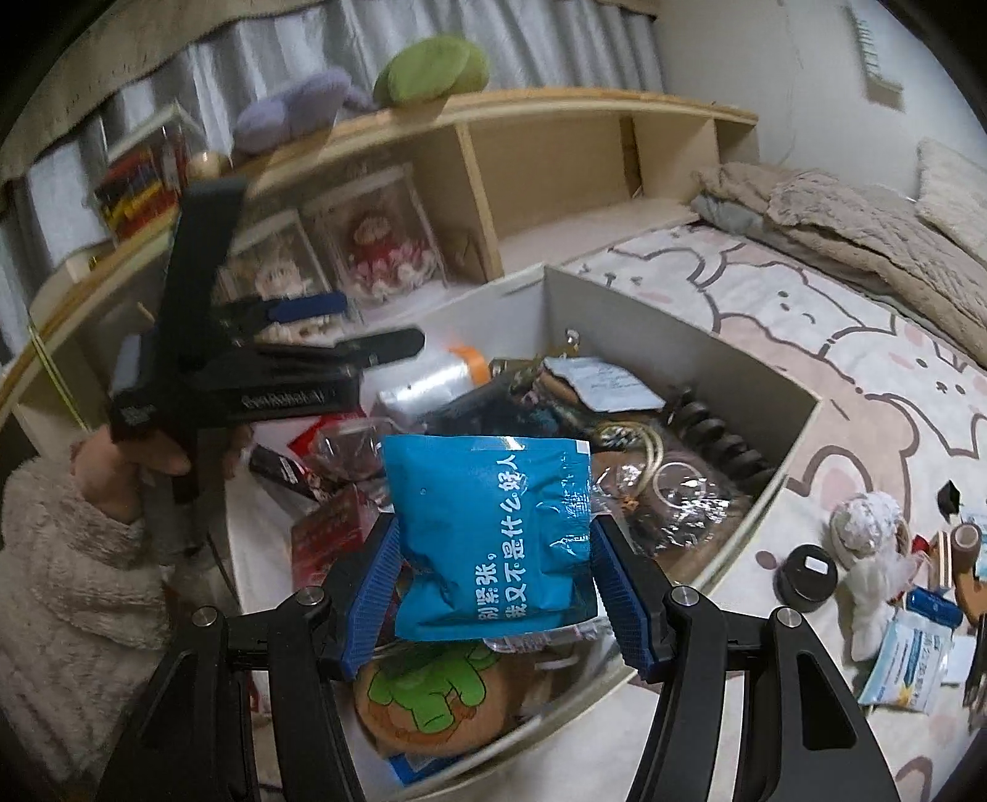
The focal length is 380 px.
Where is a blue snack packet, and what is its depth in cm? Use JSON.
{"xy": [491, 513], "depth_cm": 10.5}
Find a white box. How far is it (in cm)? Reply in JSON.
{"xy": [522, 313], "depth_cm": 34.3}
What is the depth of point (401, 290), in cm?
53.2
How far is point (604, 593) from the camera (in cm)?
9.6
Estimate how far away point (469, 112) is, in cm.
36.0
